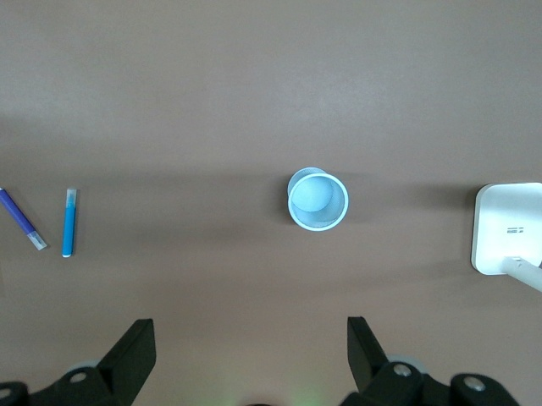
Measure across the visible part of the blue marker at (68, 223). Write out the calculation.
True span ≈ 13.0 cm
Endpoints: (67, 257), (71, 189)
Span in pixels = √((71 − 67)² + (257 − 189)²) = 68 px
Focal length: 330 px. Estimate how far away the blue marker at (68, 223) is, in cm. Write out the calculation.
Depth = focal length × true span ÷ span in pixels = 330 × 13.0 ÷ 68 = 63.1 cm
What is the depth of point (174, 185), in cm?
59.0
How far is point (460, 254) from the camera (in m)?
0.609
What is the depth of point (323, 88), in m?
0.549
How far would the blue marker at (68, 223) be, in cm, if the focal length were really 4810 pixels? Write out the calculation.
Depth = focal length × true span ÷ span in pixels = 4810 × 13.0 ÷ 68 = 919.6 cm
